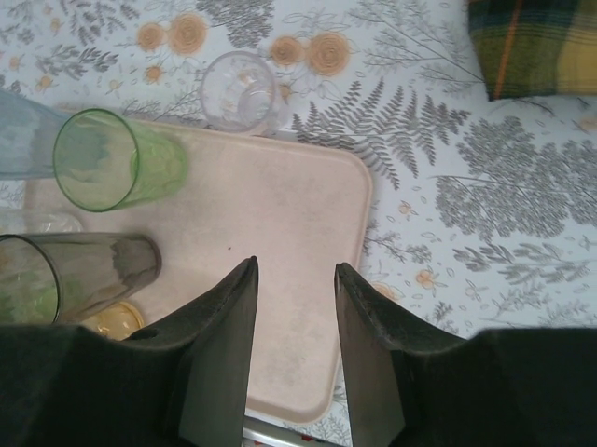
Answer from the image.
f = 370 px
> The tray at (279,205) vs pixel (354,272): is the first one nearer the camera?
No
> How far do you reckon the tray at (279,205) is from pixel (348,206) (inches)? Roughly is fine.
About 3 in
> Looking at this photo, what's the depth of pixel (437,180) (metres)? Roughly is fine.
About 0.33 m
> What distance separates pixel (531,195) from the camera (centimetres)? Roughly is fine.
About 31 cm
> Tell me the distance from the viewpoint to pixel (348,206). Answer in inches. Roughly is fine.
About 13 in
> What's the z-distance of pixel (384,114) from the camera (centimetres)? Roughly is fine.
About 33 cm
